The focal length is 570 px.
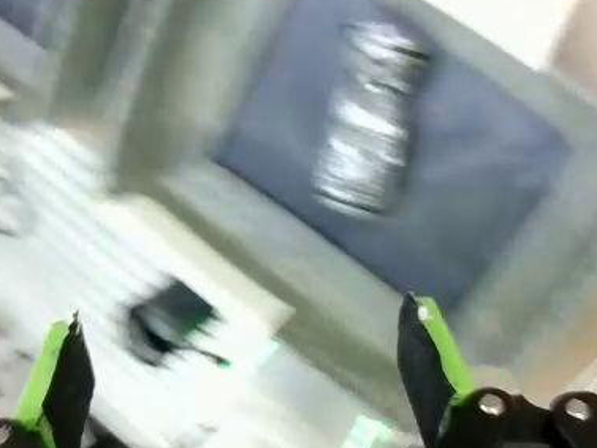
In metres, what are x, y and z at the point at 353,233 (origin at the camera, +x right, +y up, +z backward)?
(0.040, -0.007, -0.414)

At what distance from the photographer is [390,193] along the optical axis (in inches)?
14.06

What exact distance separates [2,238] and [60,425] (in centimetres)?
76.6

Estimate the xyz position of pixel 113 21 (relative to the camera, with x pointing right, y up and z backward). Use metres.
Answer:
(-0.133, 0.148, -0.386)

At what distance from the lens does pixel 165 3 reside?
1.008ft

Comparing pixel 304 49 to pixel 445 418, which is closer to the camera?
pixel 445 418

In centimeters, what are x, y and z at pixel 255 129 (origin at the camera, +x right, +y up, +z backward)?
(-3.1, 6.9, -41.5)

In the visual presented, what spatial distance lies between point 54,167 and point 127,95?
15.90 inches

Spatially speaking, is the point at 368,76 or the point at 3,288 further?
the point at 3,288

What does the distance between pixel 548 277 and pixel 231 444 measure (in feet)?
0.93

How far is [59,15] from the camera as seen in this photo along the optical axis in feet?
1.10

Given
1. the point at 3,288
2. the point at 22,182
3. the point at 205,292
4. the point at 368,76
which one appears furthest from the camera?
the point at 3,288

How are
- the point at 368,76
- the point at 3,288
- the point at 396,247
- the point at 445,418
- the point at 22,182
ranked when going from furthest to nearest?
1. the point at 3,288
2. the point at 22,182
3. the point at 396,247
4. the point at 368,76
5. the point at 445,418

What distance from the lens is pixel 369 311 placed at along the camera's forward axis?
0.41 meters

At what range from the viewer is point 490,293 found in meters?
0.38

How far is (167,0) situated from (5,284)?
669mm

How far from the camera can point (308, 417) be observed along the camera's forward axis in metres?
0.51

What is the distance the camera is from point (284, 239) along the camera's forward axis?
42.1 centimetres

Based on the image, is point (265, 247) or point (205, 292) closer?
point (205, 292)

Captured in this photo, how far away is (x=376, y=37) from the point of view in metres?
0.32

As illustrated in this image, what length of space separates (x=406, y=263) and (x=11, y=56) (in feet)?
1.28

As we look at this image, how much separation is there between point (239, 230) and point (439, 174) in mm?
150

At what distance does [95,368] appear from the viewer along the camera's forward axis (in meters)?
0.78
